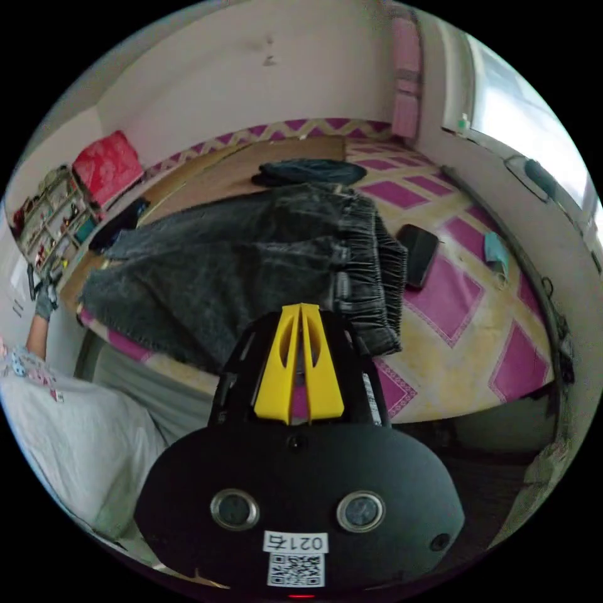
### Give an estimate of the distance between the spot at pixel (308, 164) and the spot at pixel (250, 185).
(A) 123 cm
(B) 57 cm
(C) 12 cm
(D) 26 cm
(D)

### which of the spot at pixel (308, 164) and the spot at pixel (158, 320) does the camera see from farther away
(A) the spot at pixel (308, 164)
(B) the spot at pixel (158, 320)
(A)

### Quick one: the spot at pixel (250, 185) nearer the lens than the spot at pixel (285, 245)?
(A) No
(B) Yes
(A)

### How far back from the lens is the spot at pixel (382, 309)?
(A) 6 cm
(B) 16 cm
(C) 27 cm
(D) 10 cm
(C)

### If I'm looking through this camera, how far away is the spot at pixel (163, 372)?
(A) 29 cm
(B) 8 cm
(C) 15 cm
(D) 4 cm
(A)

### The spot at pixel (452, 394) — depth?
(A) 188 cm
(B) 45 cm
(C) 92 cm
(D) 22 cm
(D)

### So how far is the spot at pixel (382, 309) from the spot at pixel (285, 245)?
(A) 22 cm
(B) 11 cm
(A)

### How long would a straight line from the spot at pixel (158, 320) to the spot at pixel (452, 394) be?
(A) 157 cm
(B) 59 cm
(C) 97 cm
(B)

